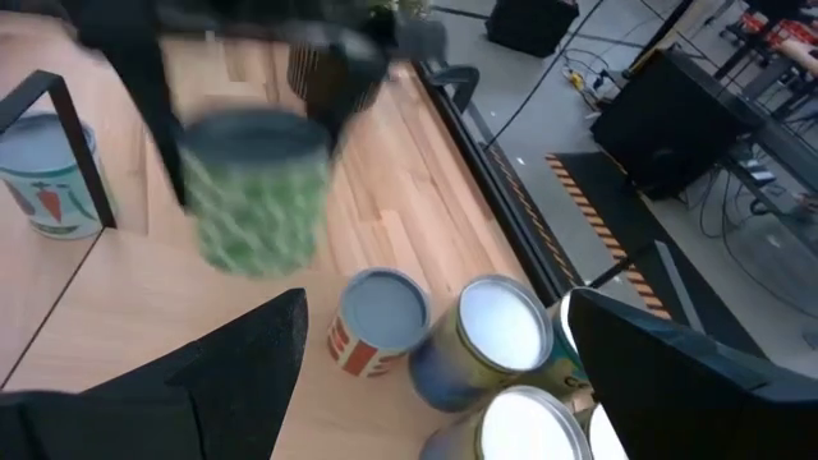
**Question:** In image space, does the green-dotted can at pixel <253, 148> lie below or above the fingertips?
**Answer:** above

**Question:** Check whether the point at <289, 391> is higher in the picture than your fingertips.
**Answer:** no

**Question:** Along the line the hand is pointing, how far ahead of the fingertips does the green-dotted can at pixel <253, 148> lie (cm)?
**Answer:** 9.1 centimeters

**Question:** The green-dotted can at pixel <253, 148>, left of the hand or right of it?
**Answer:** left

